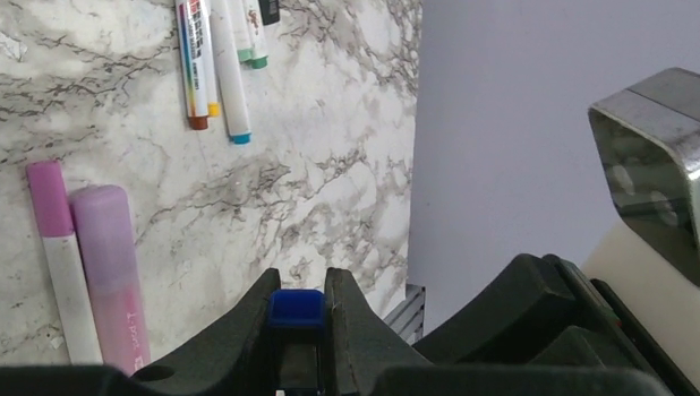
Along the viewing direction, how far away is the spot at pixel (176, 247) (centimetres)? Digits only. 26.8
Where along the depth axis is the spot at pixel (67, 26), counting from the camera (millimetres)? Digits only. 199
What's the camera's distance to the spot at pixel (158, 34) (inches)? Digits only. 9.5
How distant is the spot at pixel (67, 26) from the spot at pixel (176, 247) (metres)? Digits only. 0.122
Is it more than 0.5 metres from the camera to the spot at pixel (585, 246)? yep
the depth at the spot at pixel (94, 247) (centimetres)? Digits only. 20.3
